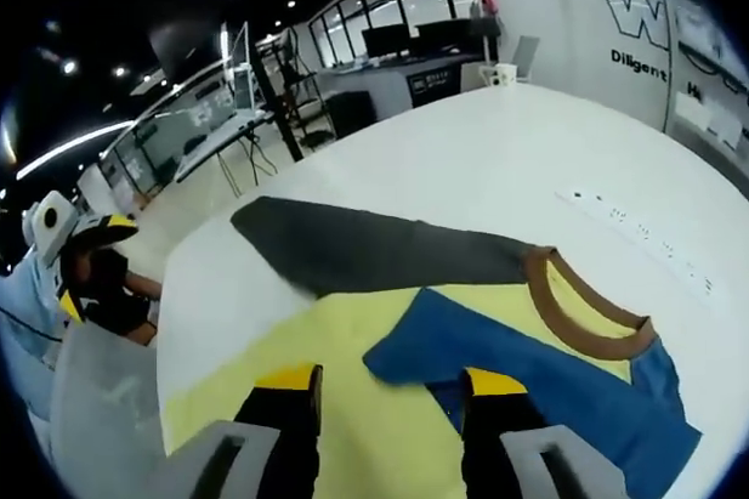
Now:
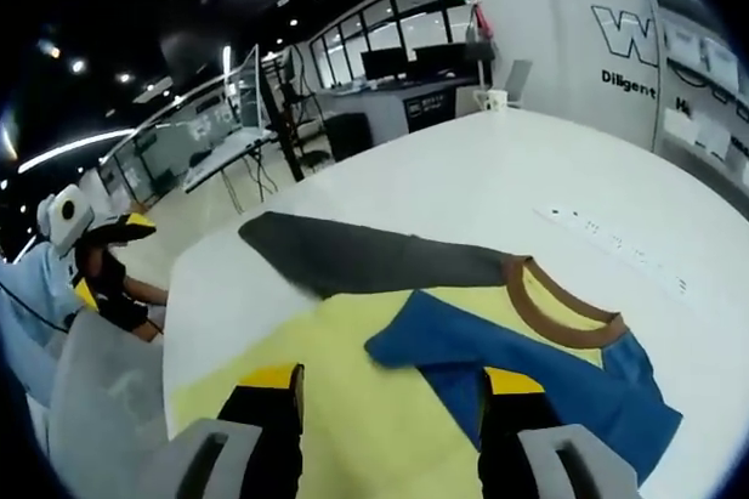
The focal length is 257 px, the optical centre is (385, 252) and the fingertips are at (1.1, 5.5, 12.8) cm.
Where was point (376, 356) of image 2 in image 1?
[378, 368]
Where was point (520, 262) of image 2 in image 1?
[543, 255]
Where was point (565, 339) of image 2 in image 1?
[592, 349]
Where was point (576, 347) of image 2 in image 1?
[603, 359]
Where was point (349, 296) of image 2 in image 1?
[346, 295]
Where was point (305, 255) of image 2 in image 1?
[301, 246]
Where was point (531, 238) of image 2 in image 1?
[550, 224]
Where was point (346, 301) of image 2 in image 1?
[344, 300]
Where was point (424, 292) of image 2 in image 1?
[433, 290]
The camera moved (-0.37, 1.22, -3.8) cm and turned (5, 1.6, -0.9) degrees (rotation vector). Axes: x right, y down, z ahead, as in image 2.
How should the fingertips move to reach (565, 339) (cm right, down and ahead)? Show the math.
Match in image 1: (592, 349)
Lens distortion: too large to triangulate
Depth: about 17.3 cm
Right of the camera: about 15.5 cm
Down from the camera: about 7.5 cm
From the fingertips = (right, down, depth) - fingertips = (15.5, 7.5, 17.3) - (1.1, 5.5, 12.8) = (14.4, 2.0, 4.5) cm
Would the fingertips close on that exact spot? no
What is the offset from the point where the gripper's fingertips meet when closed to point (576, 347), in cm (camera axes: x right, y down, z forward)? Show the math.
Match in image 1: (603, 359)
Lens distortion: too large to triangulate
Depth: about 16.4 cm
Right of the camera: about 16.3 cm
Down from the camera: about 8.1 cm
From the fingertips = (right, down, depth) - fingertips = (16.3, 8.1, 16.4) - (1.1, 5.5, 12.8) = (15.2, 2.6, 3.6) cm
Would the fingertips close on that exact spot? no
